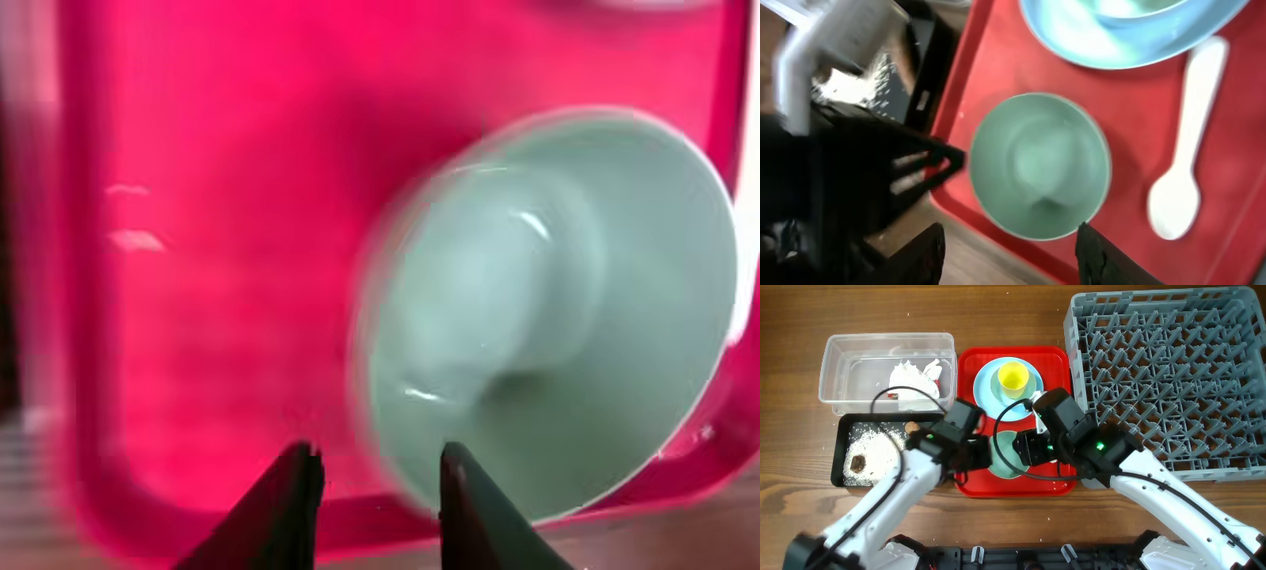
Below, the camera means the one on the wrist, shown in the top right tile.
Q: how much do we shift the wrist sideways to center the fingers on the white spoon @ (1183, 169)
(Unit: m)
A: 0.133 meters to the right
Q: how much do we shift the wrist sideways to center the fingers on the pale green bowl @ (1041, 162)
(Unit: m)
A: 0.029 meters to the right
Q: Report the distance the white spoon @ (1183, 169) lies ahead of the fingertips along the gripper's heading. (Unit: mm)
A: 100 millimeters
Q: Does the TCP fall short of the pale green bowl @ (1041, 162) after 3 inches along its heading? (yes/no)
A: Yes
